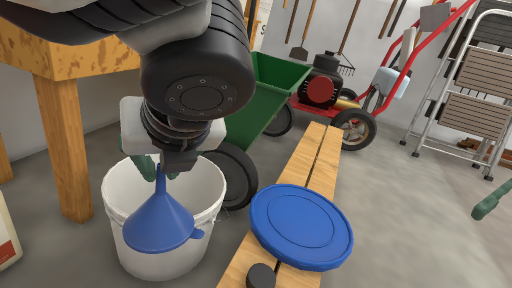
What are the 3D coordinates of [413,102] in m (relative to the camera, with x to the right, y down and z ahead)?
(1.370, -0.361, 2.098)

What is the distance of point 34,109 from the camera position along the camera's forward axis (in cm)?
82.6

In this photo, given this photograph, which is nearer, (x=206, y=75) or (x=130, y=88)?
(x=206, y=75)

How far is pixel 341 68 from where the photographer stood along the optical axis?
7.110 feet

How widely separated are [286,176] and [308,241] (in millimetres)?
281

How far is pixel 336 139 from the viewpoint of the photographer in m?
1.214

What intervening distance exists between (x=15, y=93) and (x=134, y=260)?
0.677 m

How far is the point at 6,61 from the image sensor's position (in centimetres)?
48.4

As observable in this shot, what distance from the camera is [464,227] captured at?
41.57 inches

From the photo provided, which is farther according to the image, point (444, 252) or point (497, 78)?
point (497, 78)

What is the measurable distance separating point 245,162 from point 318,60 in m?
1.054

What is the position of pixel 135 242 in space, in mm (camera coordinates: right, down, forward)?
(-184, 150, 368)

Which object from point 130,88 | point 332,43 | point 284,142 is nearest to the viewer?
point 130,88

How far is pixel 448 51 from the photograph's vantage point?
1.602 m

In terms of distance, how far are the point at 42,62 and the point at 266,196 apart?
57.4cm

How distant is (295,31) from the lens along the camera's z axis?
2164 mm

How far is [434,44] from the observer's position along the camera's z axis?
1897 mm

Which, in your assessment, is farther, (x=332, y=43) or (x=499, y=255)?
(x=332, y=43)

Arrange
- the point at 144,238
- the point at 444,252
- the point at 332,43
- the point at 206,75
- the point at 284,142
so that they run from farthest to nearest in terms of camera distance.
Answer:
the point at 332,43 > the point at 284,142 > the point at 444,252 > the point at 144,238 > the point at 206,75

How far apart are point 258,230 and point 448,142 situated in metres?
2.321

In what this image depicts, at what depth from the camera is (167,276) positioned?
579 mm

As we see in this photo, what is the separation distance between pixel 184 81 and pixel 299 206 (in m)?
0.600

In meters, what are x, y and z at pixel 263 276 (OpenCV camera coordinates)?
(0.014, 0.254, 0.463)
